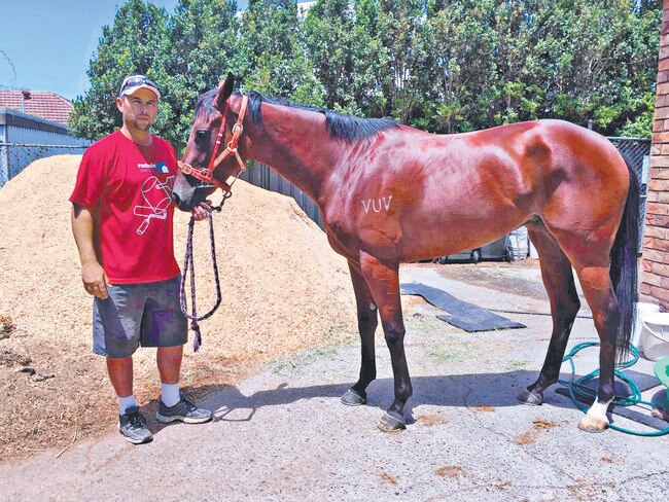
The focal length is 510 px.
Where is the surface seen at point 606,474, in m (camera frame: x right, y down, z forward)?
(1.37, 1.13, 2.59)

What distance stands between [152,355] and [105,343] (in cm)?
134

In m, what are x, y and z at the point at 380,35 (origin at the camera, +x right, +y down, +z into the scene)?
(1.02, -4.82, 11.49)

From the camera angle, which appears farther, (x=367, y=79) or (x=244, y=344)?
(x=367, y=79)

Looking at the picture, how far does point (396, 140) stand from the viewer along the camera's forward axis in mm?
3287

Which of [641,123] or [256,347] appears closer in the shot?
[256,347]

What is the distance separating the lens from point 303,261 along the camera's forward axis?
6473 millimetres

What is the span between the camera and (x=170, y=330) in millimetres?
3113

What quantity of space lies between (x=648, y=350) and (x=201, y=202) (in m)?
3.80

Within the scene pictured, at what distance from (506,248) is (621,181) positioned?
8.48 metres

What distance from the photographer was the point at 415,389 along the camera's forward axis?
149 inches

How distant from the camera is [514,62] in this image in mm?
11922

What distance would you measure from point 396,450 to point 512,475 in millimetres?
614

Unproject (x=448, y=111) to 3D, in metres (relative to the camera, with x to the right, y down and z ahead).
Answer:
(2.52, -3.09, 11.41)

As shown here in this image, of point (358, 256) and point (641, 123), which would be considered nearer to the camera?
point (358, 256)

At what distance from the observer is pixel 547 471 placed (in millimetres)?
2619

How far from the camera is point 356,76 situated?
11297mm

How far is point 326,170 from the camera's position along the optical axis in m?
3.27

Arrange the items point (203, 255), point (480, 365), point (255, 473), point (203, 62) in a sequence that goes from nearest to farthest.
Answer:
point (255, 473)
point (480, 365)
point (203, 255)
point (203, 62)

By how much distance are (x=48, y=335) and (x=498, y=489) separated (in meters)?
3.73

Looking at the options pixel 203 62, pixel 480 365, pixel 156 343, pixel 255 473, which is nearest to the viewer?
pixel 255 473

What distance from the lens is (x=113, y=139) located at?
2.88m

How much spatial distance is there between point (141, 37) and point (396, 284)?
10.2 metres
